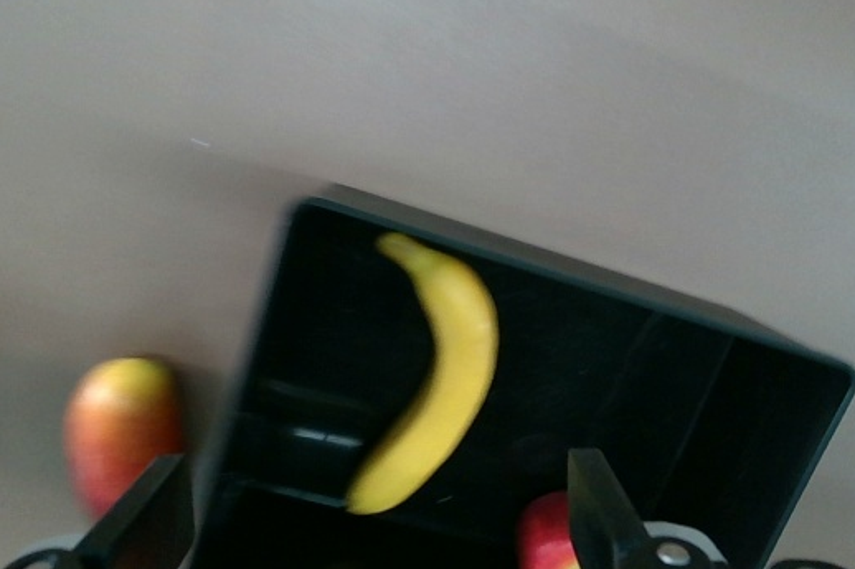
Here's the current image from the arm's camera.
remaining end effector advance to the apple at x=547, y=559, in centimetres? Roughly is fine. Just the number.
23
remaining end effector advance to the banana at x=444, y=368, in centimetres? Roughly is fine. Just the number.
23
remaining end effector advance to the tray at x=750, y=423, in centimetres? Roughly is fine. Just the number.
24
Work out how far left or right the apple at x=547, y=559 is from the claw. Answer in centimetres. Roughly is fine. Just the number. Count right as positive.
+9
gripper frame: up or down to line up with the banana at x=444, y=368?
down
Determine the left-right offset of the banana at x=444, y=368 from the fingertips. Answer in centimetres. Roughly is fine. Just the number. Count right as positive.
+2
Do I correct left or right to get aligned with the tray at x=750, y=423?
right
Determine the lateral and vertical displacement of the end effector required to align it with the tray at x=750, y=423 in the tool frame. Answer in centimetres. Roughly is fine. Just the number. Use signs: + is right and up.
[+22, -9]
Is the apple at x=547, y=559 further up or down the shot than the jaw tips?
down
